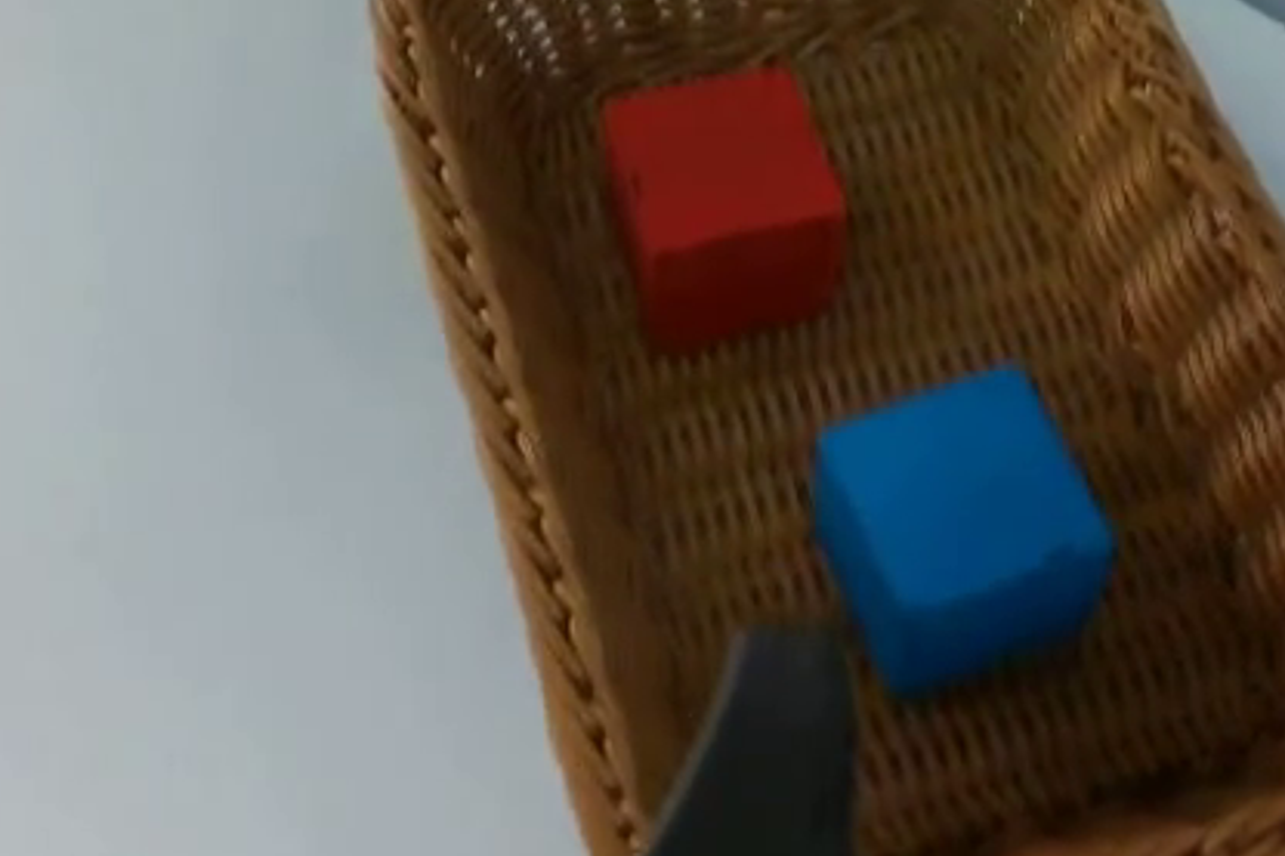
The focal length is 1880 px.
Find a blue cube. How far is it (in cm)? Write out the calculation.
Position in the image: (965, 533)
Opposite edges: (908, 399), (1013, 653)
Size in pixels = √((1013 − 908)² + (653 − 399)²) = 275 px
True size ≈ 6.3 cm
Depth = focal length × true size ÷ size in pixels = 1880 × 6.3 ÷ 275 = 43.1 cm
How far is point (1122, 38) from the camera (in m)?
0.487
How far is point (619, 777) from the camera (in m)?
0.374
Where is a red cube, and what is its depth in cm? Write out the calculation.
Position in the image: (724, 183)
Opposite edges: (699, 80), (761, 329)
Size in pixels = √((761 − 699)² + (329 − 80)²) = 257 px
True size ≈ 6.6 cm
Depth = focal length × true size ÷ size in pixels = 1880 × 6.6 ÷ 257 = 48.3 cm
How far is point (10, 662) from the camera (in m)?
0.452
